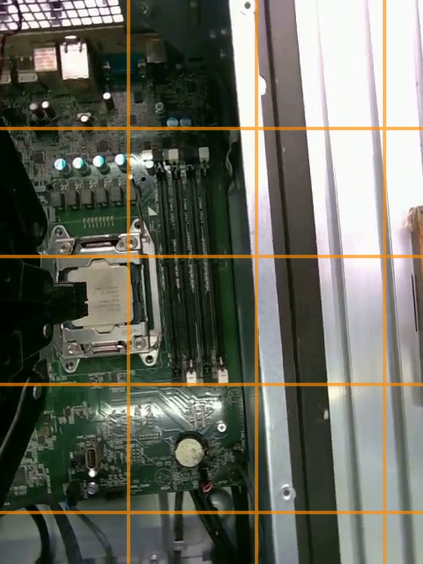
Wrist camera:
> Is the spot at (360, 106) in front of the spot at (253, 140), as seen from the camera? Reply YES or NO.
NO
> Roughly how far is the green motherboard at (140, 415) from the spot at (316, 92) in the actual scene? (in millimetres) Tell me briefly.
Roughly 278 millimetres in a straight line.
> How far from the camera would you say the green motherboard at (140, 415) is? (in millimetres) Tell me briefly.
Looks like 246 millimetres.
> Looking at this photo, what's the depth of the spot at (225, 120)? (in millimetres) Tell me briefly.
About 223 millimetres from the camera.
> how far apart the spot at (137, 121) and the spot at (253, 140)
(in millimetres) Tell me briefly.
~177 millimetres
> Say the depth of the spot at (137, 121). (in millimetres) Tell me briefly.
It's roughly 246 millimetres from the lens.
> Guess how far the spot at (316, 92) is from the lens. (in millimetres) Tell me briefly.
Maybe 273 millimetres.
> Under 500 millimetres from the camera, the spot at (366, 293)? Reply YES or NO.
YES
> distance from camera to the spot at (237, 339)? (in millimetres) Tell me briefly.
It's 245 millimetres away.
